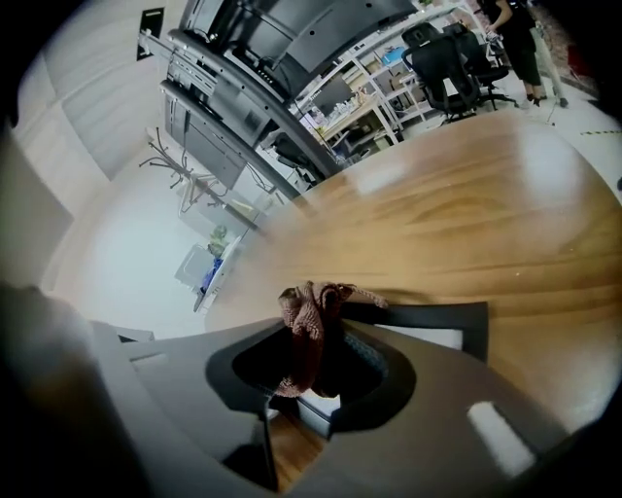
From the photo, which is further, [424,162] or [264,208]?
[264,208]

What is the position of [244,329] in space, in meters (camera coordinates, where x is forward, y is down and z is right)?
(0.078, 0.050, -0.042)

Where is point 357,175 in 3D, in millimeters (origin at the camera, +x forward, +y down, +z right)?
(298, -159, 98)

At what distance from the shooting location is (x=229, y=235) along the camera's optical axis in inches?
42.63

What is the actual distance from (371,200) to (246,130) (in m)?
0.57

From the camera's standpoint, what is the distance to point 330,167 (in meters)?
0.41

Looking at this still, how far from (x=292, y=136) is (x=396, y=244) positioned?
1.307 feet

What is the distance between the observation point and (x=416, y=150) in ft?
0.65

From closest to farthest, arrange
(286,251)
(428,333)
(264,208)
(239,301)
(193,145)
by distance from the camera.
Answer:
(428,333) → (286,251) → (239,301) → (193,145) → (264,208)

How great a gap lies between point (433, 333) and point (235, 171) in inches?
36.27

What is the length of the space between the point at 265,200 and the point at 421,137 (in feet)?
7.12

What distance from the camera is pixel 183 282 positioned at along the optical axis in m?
0.85

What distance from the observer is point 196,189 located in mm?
794

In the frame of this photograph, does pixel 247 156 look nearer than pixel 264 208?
Yes

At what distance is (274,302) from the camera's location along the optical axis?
9.61 inches

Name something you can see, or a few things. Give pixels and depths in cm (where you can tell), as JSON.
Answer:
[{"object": "brown cloth", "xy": [310, 316], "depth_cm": 9.6}, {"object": "wooden table", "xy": [486, 214]}]

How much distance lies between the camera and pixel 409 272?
116 mm

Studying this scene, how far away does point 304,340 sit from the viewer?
3.62 inches
